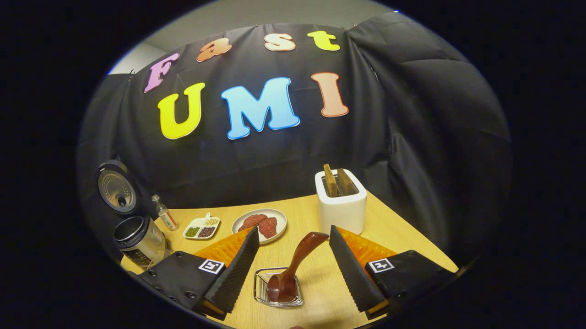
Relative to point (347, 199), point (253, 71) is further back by 28.4 centimetres.
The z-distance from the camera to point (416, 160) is 59.2 centimetres.
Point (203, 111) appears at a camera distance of 59.8 centimetres.
